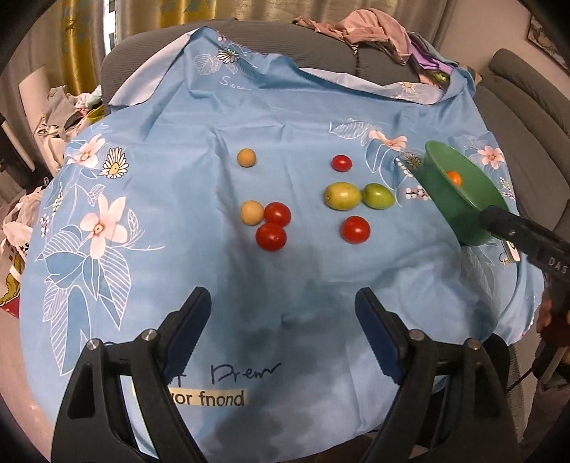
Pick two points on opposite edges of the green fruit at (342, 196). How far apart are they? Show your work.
Actual size ≈ 3.4 cm
Edges: (342, 182), (342, 210)
Apparent size = 210 - 182 = 28 px
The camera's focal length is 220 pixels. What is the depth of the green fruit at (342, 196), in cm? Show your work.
Distance = focal length · actual size / apparent size = 220 · 3.4 / 28 = 26.7 cm
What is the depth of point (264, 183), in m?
0.273
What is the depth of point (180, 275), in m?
0.186
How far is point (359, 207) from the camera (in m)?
0.273
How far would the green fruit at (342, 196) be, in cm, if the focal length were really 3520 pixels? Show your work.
Distance = focal length · actual size / apparent size = 3520 · 3.4 / 28 = 427.4 cm
